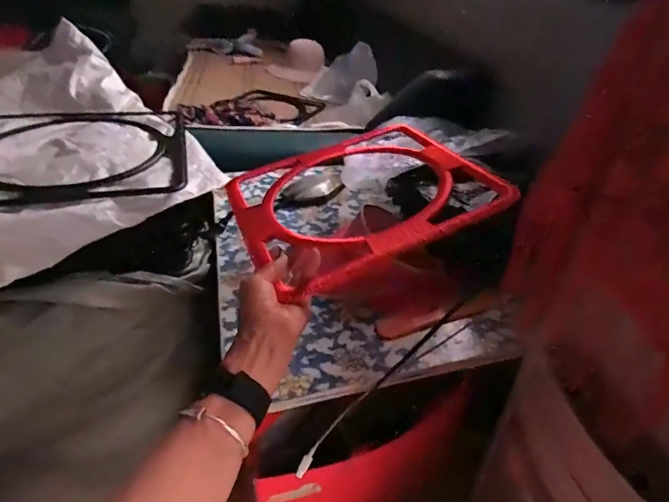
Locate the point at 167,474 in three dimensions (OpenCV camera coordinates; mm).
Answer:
(-116, 157, 311)

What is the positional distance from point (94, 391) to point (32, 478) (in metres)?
0.15

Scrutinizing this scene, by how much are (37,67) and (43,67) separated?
0.043 feet

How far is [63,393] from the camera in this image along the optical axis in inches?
27.53

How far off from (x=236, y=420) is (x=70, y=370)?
472 millimetres

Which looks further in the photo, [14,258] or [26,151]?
[26,151]

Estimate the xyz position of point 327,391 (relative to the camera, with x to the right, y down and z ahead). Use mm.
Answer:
(-7, 178, 544)

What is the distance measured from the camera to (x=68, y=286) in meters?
0.61

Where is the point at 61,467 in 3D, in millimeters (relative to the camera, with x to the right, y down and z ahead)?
(-436, 349, 727)

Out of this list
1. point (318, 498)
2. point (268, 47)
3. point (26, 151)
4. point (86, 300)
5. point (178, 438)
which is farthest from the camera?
point (268, 47)

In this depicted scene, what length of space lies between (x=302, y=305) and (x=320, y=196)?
51.1 centimetres

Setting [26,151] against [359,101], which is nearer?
[26,151]

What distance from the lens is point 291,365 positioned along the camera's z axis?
576mm

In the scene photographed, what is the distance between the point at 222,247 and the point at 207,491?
524 mm

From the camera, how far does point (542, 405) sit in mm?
589

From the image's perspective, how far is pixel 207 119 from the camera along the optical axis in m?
1.33

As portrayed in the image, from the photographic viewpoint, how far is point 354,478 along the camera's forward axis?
2.718 feet

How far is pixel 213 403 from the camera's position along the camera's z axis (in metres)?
0.35

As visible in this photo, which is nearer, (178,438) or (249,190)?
(178,438)

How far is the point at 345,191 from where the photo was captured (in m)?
0.98

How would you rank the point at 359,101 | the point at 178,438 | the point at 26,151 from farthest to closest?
1. the point at 359,101
2. the point at 26,151
3. the point at 178,438

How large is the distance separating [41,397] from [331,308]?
1.491 feet

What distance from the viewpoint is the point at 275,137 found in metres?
1.17
